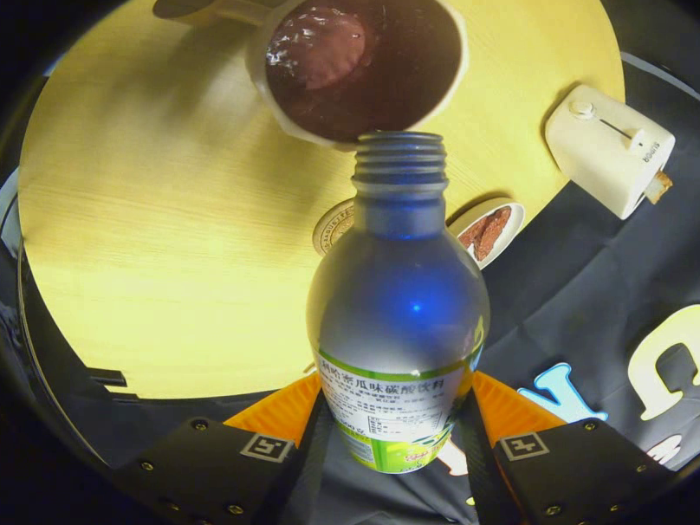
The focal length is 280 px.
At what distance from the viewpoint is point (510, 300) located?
609 mm

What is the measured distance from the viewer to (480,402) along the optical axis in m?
0.096

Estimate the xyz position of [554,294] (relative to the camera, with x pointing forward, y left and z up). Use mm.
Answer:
(534, -473, -91)

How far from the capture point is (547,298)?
0.545 metres

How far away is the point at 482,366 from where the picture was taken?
63.7cm

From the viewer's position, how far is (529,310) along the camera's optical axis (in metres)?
0.572

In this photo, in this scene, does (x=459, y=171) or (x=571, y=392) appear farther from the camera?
(x=571, y=392)

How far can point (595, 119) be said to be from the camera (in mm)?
216

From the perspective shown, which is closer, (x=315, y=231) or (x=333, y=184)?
(x=333, y=184)

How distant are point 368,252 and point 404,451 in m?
0.112

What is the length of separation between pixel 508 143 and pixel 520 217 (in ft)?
0.596

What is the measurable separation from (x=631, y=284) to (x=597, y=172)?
39.5 centimetres

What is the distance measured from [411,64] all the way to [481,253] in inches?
17.11

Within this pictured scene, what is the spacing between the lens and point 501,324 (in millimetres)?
619

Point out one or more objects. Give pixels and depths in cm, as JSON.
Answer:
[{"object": "bottle", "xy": [397, 301], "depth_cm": 7.4}, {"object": "round coaster", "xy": [333, 226], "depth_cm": 29.4}, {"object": "wrap-around label", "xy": [393, 412], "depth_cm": 8.8}]

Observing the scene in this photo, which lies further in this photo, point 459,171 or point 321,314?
point 459,171

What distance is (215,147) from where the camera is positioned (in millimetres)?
185

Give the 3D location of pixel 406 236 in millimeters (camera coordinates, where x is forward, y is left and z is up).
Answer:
(79, -16, 9)
